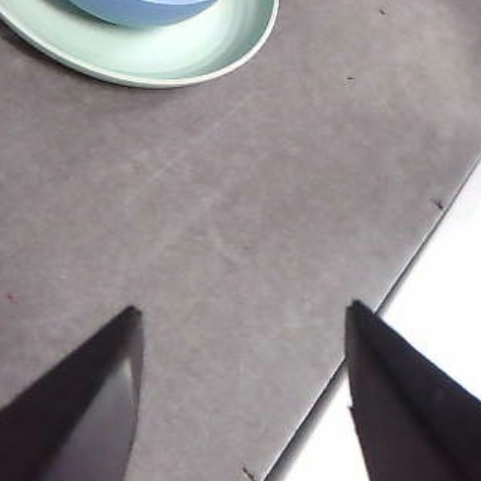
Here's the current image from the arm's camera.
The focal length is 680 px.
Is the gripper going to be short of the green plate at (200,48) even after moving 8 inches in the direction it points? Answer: Yes.
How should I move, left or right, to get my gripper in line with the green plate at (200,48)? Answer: Left.
